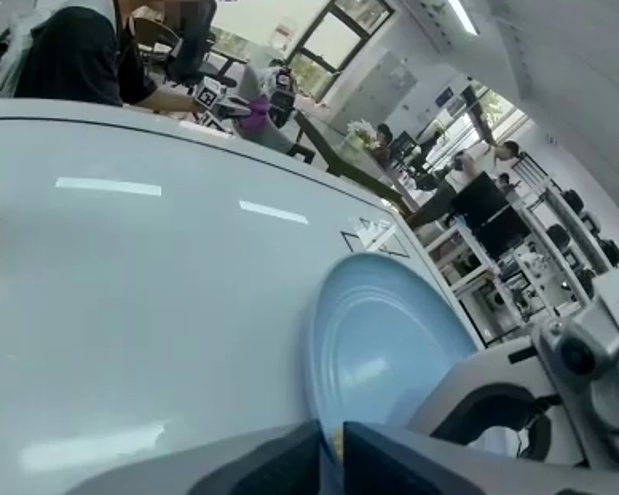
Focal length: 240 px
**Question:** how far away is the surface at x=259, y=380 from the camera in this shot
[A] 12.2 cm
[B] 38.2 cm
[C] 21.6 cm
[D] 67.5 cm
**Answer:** [A] 12.2 cm

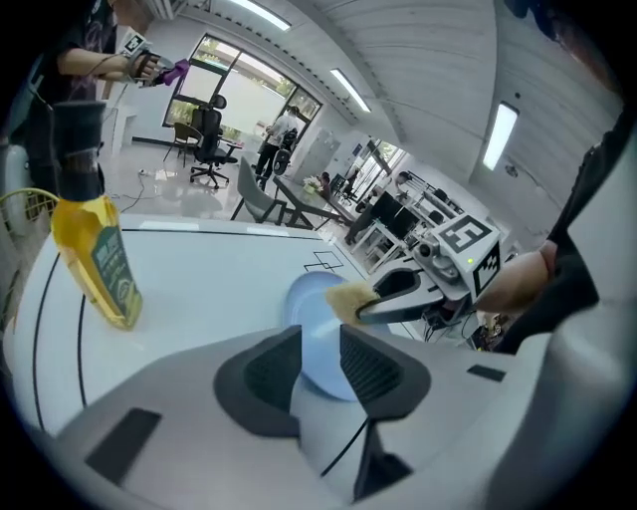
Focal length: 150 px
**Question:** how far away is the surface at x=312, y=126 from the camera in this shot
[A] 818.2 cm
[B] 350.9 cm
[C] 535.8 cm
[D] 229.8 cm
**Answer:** [B] 350.9 cm

